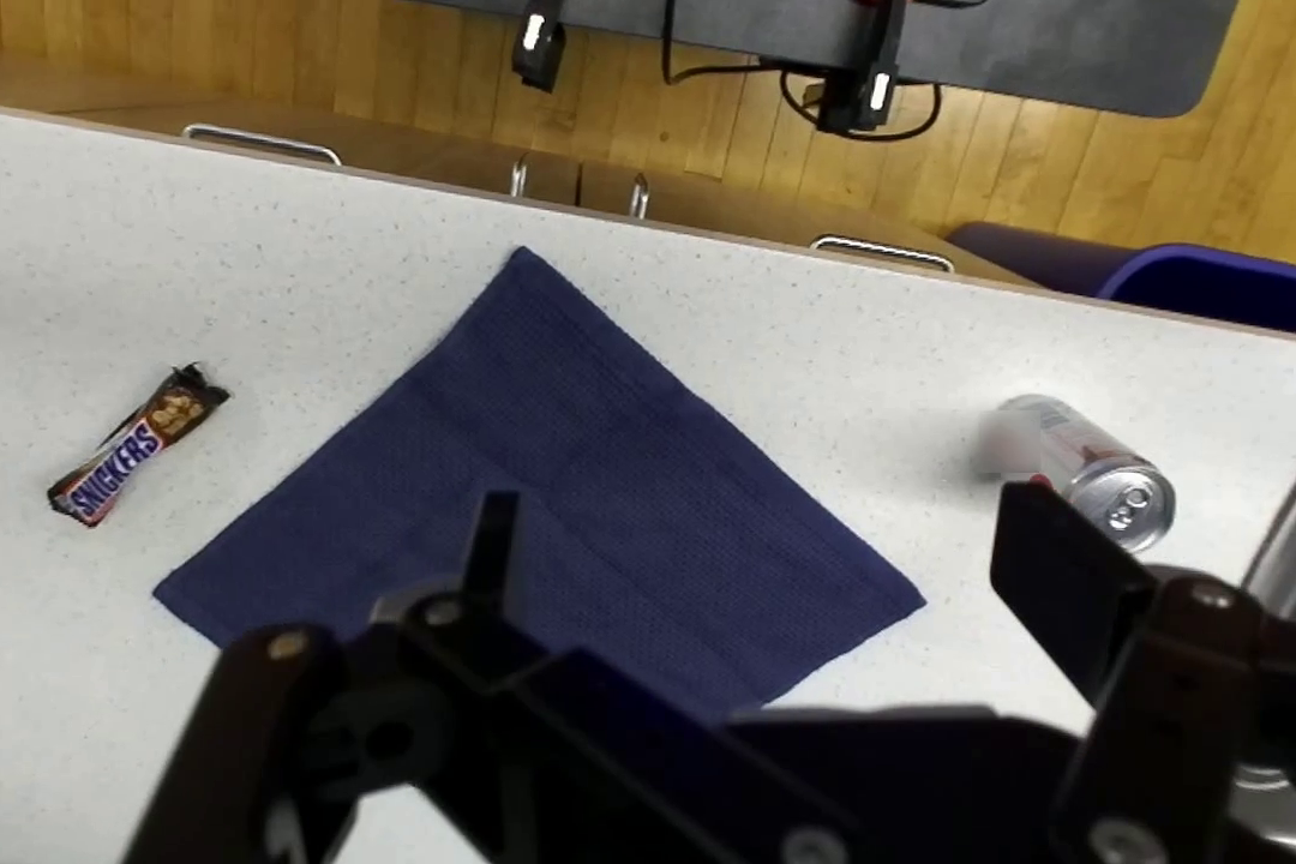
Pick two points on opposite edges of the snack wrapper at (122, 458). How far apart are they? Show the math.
True span ≈ 11.5 cm
Edges: (65, 514), (206, 378)
Apparent span = √((206 - 65)² + (514 - 378)²) = 196 px
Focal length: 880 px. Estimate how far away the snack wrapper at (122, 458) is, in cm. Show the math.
Distance from the camera = focal length · true span / apparent span = 880 · 11.5 / 196 = 51.6 cm
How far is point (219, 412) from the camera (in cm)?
51.4
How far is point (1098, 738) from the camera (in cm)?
8.2
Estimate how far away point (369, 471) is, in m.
0.526
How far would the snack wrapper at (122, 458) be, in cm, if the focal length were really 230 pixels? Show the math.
Distance from the camera = focal length · true span / apparent span = 230 · 11.5 / 196 = 13.5 cm
